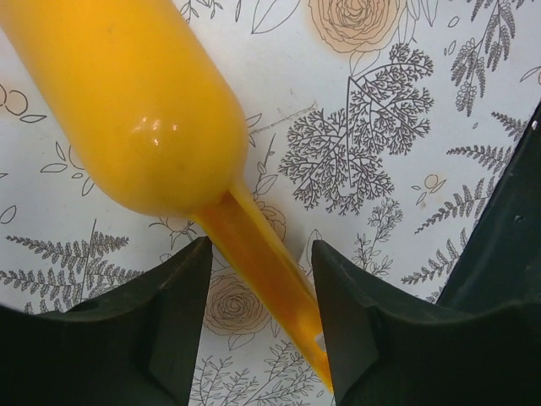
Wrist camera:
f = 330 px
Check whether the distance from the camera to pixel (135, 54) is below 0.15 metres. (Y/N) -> Y.
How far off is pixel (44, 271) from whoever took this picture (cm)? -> Pixel (44, 271) sits about 14.7 centimetres away.
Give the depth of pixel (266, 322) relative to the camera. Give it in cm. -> About 17.5 centimetres.
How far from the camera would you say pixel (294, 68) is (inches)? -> It's about 5.5 inches away.
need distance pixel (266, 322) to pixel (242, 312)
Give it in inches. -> My estimate is 0.6 inches.
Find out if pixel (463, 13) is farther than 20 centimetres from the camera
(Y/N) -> N.
